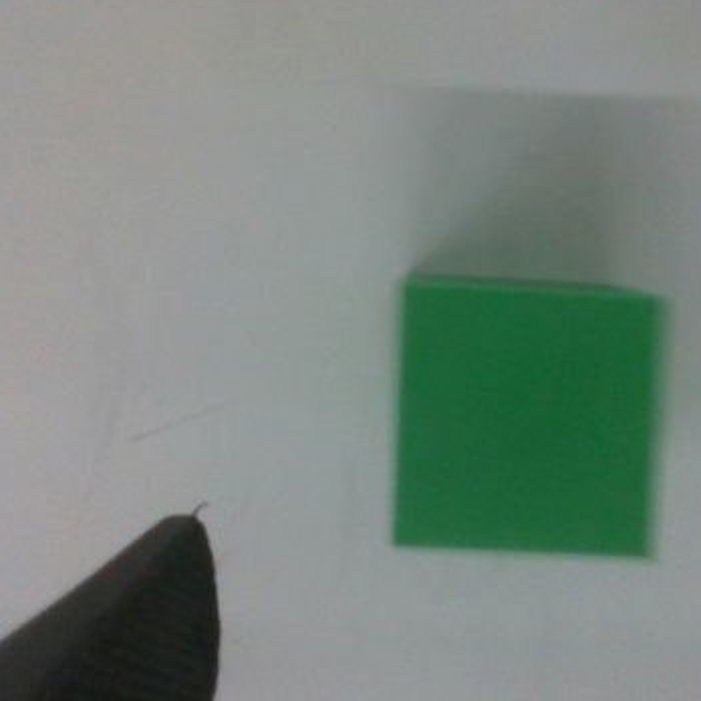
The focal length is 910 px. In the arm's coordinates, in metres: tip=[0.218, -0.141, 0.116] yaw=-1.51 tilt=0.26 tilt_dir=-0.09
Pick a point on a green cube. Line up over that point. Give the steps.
Green cube: at (526, 413)
Where the gripper would land: (484, 471)
Error right in the picture ≈ 0.009 m
Error up in the picture ≈ 0.009 m
Picture right, in the arm's axes = (cos(yaw), sin(yaw)) = (cos(-1.51), sin(-1.51)) = (0.061, -0.998)
Picture up, in the arm's axes = (-sin(yaw), cos(yaw)) = (0.998, 0.061)
Move = error right × picture right + error up × picture up = 0.009 × (0.061, -0.998) + 0.009 × (0.998, 0.061) = (0.010, -0.008) m
New position = tip + move = (0.218, -0.141) + (0.010, -0.008) = (0.228, -0.149) m
Distance to move = √(0.010² + (-0.008)²) = 0.013 m
Already lined up (within 0.02 m)? 0.013 < 0.02, so yes
